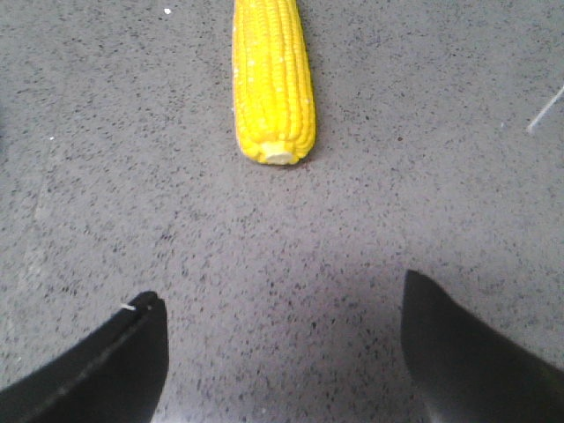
- How far is the spot at 235,390 from where the picture was taken? [millimetres] Digits only.
= 239
- Quick one: depth of the spot at 528,346? [millimetres] Digits only.
= 252
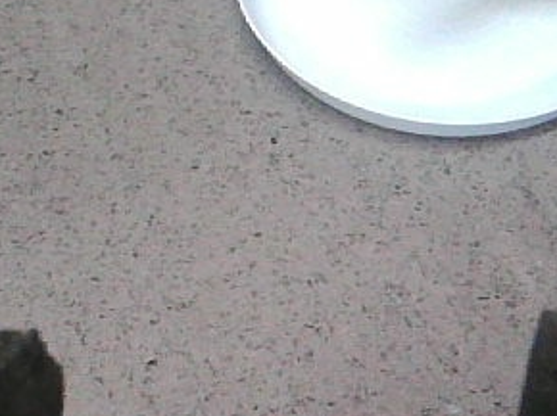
- How far is the spot at 264,330 from where the picture was taken? [millimetres] Digits only.
= 327
- Quick one: depth of the spot at 72,244? [millimetres] Digits only.
= 349
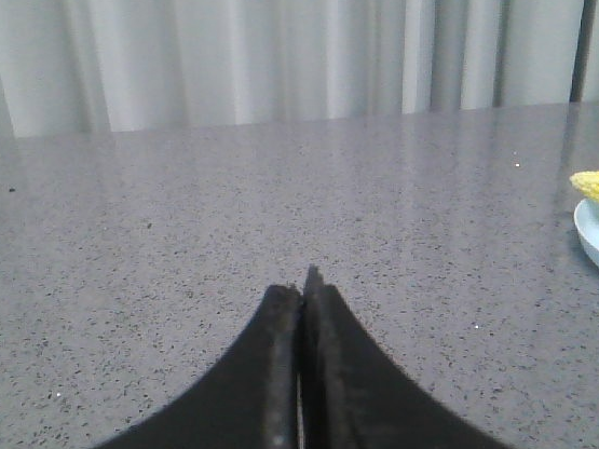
- How far is the spot at 348,331 from where the picture was taken? [millimetres] Digits only.
= 97
- Quick one: depth of the spot at 244,212? [millimetres] Digits only.
= 462
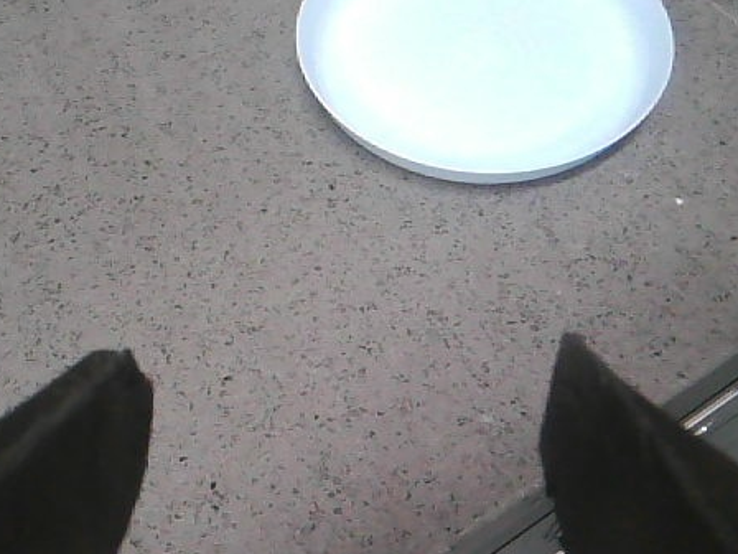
- How far is the spot at 414,408 from where the picture was taken? [millimetres] Digits only.
= 316
- Quick one: depth of the spot at 473,307? [millimetres] Digits only.
= 338
